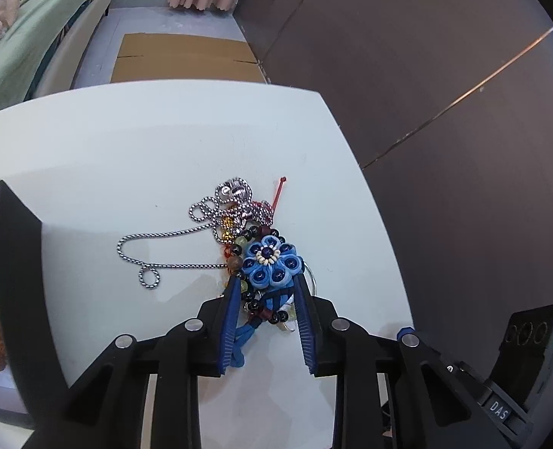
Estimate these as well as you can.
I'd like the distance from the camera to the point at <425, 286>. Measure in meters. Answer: 0.518 meters
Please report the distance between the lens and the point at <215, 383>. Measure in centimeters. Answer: 12.3 centimeters
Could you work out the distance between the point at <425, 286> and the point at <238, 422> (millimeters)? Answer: 583 millimeters
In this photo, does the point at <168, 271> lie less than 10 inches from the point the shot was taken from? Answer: yes
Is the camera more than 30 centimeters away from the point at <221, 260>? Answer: no
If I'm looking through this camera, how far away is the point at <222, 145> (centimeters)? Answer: 18.4 centimeters
